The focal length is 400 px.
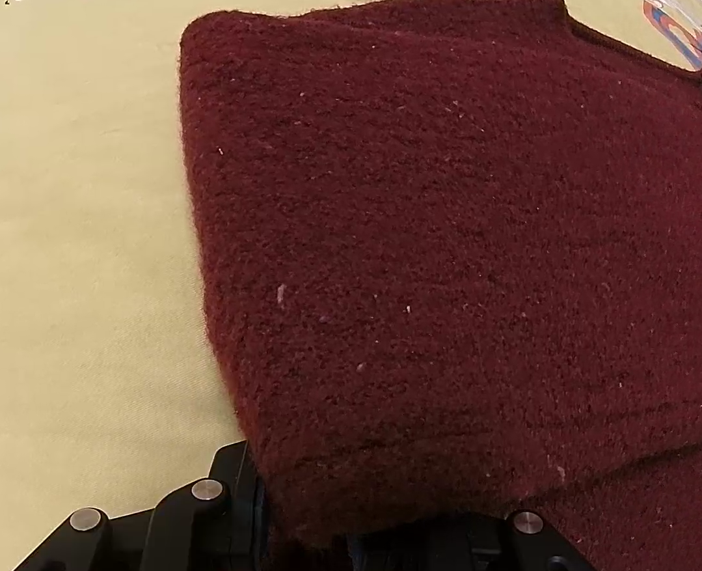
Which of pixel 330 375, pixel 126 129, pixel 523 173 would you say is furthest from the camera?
pixel 126 129

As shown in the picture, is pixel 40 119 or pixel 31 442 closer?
pixel 31 442

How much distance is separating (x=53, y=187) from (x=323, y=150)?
12.6cm

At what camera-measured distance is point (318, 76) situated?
0.390 ft

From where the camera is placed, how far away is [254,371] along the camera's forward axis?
0.303ft

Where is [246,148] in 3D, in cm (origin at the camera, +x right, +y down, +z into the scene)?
(-3.0, -4.1, 11.1)

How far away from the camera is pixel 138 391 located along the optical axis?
114 mm

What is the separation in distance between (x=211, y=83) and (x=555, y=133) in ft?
0.407

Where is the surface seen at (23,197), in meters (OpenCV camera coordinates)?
(-0.150, -0.045, 0.137)

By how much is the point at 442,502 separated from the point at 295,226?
0.253ft

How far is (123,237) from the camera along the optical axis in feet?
0.432

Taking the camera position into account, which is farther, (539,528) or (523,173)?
(523,173)

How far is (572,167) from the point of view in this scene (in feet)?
0.406

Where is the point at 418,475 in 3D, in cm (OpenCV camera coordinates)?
(1.6, 4.1, 8.1)

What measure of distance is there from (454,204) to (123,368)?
0.117 meters

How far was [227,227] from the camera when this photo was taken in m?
0.104

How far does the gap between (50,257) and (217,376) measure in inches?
3.51

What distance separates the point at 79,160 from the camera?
0.143 metres

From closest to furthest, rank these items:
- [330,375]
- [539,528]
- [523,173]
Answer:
[539,528] → [330,375] → [523,173]

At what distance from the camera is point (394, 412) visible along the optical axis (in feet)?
0.289

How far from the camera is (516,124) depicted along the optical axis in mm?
125

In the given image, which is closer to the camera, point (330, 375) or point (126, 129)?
point (330, 375)

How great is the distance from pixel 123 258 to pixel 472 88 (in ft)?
0.461
